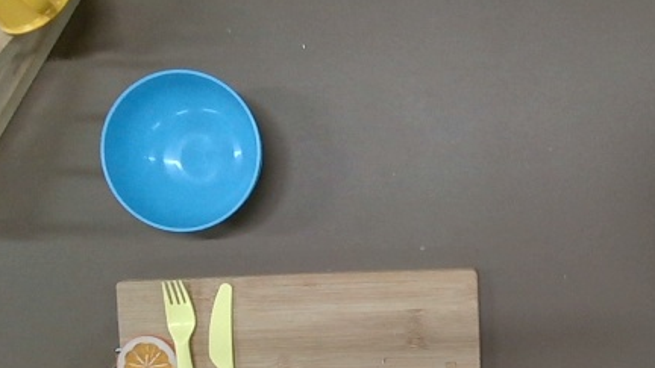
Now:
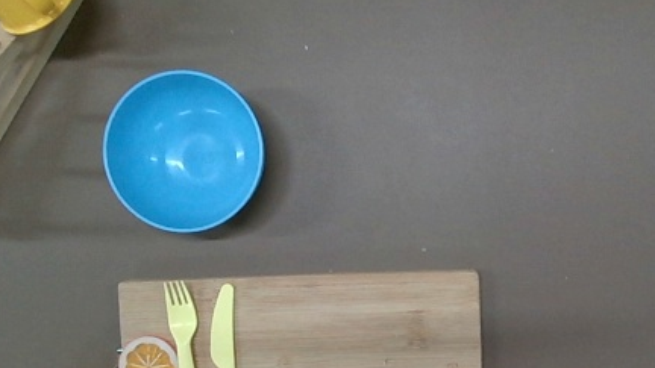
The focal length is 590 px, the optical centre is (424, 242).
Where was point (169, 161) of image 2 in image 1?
[166, 160]
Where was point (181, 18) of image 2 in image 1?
[178, 18]
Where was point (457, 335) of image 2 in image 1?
[455, 334]
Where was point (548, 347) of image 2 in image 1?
[546, 346]
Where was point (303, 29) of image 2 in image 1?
[301, 28]
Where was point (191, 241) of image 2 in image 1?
[189, 240]
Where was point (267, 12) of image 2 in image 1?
[265, 11]
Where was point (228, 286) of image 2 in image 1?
[226, 286]
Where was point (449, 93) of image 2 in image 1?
[447, 91]
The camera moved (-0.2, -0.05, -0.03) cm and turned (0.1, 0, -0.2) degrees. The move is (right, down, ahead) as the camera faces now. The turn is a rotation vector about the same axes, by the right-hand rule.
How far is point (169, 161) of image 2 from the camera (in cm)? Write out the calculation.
Same point in image 1: (166, 160)
Lens distortion: small
Without the rotation = (166, 160) rotated by (-0.1, 0, 0.2) degrees = (166, 160)
Parallax in x = 166 - 169 = -3 px, too small to triangulate
Estimated depth ≈ 52.2 cm
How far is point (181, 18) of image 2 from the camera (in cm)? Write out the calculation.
Same point in image 1: (178, 18)
Lens distortion: small
Without the rotation = (178, 18) rotated by (-0.1, 0, 0.2) degrees = (179, 18)
Parallax in x = 179 - 181 = -2 px, too small to triangulate
Estimated depth ≈ 53.5 cm
